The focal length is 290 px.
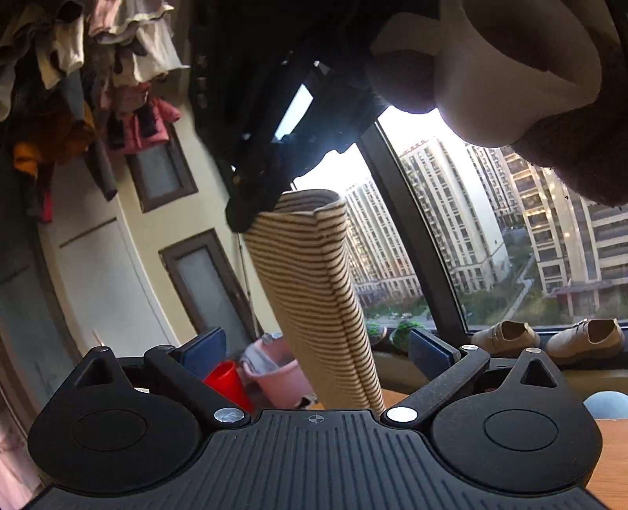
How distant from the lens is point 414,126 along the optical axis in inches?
30.65

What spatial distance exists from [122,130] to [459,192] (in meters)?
1.795

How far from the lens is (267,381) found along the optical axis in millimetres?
1452

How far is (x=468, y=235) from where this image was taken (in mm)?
786

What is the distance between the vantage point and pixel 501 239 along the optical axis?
0.705 meters

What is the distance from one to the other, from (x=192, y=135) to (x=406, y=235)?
180.2cm

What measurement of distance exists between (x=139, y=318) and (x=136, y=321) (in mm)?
27

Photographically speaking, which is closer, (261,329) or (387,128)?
(387,128)

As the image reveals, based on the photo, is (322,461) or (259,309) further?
(259,309)

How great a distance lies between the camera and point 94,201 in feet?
5.068

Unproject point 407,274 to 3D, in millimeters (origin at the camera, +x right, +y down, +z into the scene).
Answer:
(341, 56, 1039)

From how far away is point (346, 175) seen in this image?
3.594 feet

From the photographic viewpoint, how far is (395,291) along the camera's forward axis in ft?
3.736

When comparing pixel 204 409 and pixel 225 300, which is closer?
pixel 204 409

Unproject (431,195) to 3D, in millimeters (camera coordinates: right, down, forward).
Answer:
(356, -192, 829)

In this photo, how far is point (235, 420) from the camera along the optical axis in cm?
5.9

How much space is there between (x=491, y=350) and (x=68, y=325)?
2.222 meters
